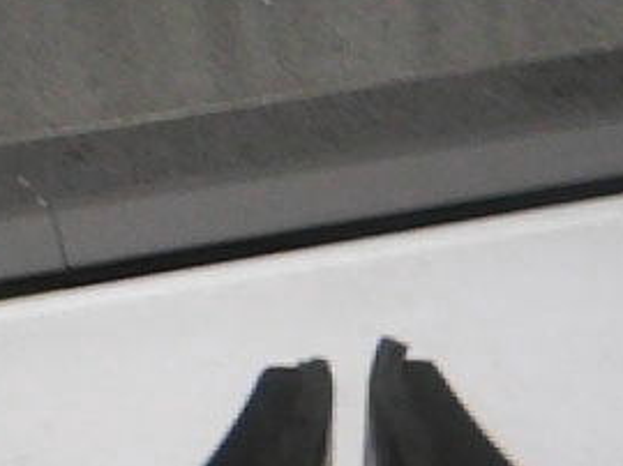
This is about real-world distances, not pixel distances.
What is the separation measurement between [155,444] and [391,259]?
17.7cm

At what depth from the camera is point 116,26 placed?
2.397ft

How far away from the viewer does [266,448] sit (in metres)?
0.097

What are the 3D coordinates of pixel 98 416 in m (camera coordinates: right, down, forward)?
(-0.101, 0.087, 0.547)

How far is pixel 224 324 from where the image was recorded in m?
0.599

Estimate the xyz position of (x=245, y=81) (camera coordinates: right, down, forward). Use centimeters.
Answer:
(-3.7, -8.5, 63.0)

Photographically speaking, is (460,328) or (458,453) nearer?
(458,453)

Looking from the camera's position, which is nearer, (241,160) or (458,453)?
(458,453)

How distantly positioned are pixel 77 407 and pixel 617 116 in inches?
13.08

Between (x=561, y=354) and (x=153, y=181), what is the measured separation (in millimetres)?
238

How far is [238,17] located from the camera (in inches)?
28.39

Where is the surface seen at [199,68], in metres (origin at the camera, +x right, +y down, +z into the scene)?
(-0.065, -0.096, 0.654)

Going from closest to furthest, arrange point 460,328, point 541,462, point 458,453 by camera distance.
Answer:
point 458,453
point 541,462
point 460,328

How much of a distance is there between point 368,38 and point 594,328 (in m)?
0.221

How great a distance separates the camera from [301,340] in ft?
1.899

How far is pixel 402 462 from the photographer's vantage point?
9.4 cm

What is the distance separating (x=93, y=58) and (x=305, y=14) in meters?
0.135

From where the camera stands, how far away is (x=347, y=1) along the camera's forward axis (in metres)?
0.722

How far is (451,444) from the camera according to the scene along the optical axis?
0.095m

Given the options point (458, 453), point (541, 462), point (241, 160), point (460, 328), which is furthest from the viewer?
point (241, 160)

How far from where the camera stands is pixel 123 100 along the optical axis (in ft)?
2.063

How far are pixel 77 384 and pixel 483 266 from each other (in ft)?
0.727
